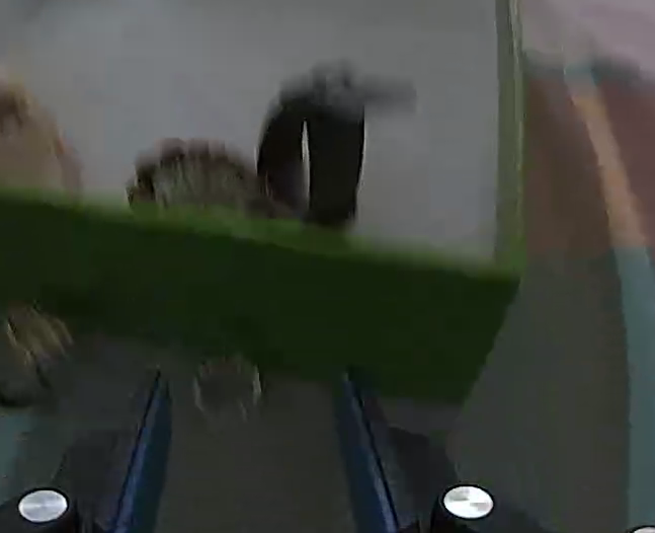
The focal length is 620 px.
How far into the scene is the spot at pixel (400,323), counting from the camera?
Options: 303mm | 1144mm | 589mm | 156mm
156mm
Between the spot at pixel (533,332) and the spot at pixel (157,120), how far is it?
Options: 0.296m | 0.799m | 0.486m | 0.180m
0.180m
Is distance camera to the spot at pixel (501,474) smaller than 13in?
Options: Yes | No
Yes
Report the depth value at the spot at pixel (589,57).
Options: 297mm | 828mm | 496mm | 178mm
297mm
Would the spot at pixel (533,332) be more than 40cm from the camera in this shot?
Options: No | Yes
No
